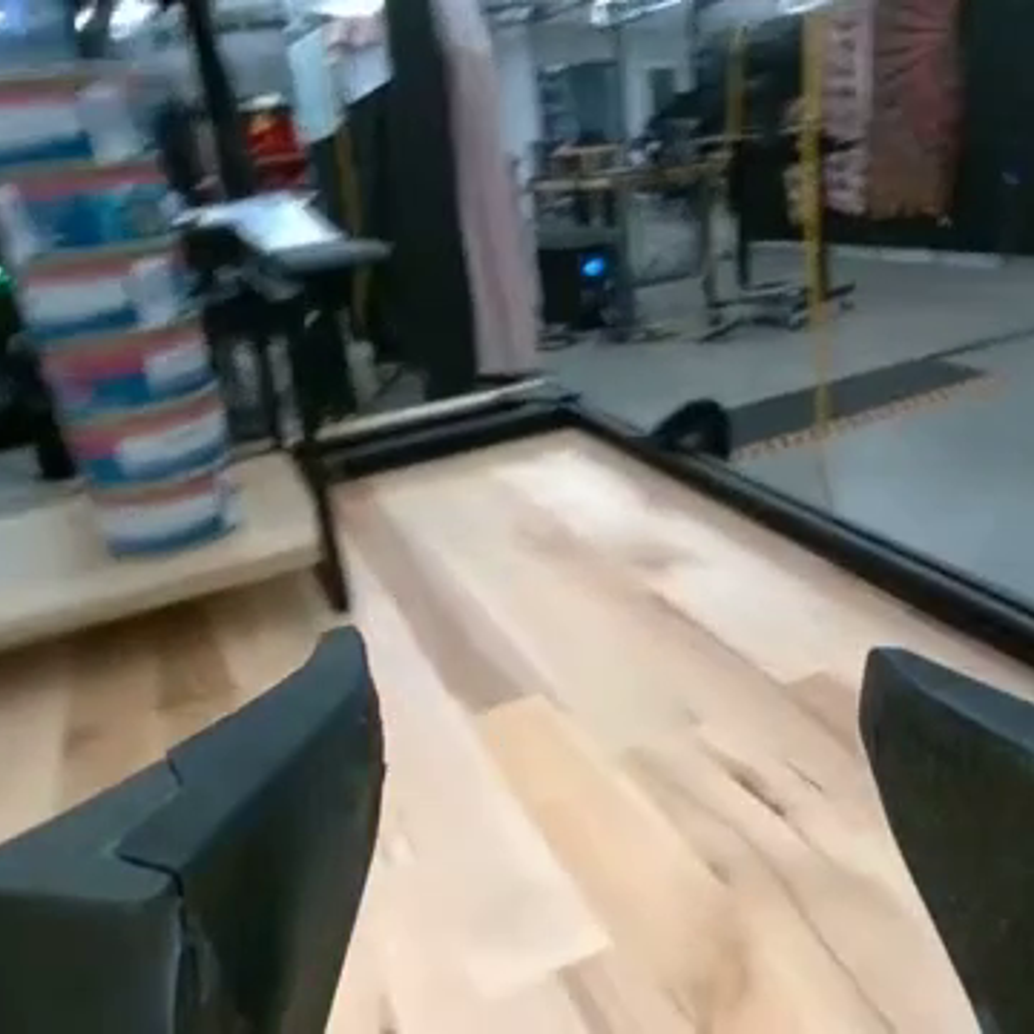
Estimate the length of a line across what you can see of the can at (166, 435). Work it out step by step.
Actual span ≈ 7.9 cm
Opposite edges: (77, 455), (225, 423)
Span in the image = √((225 − 77)² + (455 − 423)²) = 151 px
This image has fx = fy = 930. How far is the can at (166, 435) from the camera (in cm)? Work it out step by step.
Distance = focal length × actual span ÷ span in the image = 930 × 7.9 ÷ 151 = 48.7 cm
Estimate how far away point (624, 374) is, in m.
4.680
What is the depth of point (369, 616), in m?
0.527
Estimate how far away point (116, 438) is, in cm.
49.0
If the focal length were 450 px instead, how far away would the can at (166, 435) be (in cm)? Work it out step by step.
Distance = focal length × actual span ÷ span in the image = 450 × 7.9 ÷ 151 = 23.5 cm
